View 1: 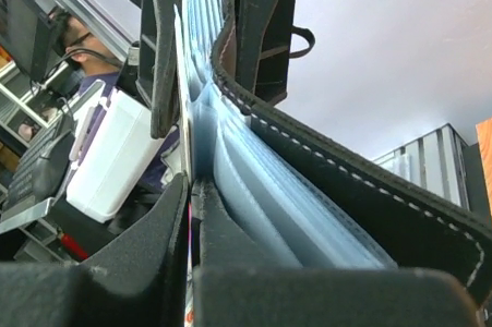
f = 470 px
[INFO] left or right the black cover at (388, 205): Right.
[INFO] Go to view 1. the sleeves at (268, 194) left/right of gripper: Right.
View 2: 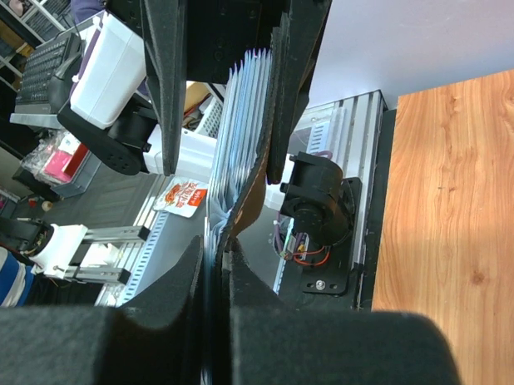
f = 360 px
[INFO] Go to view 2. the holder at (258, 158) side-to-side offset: Right: 1.5 centimeters.
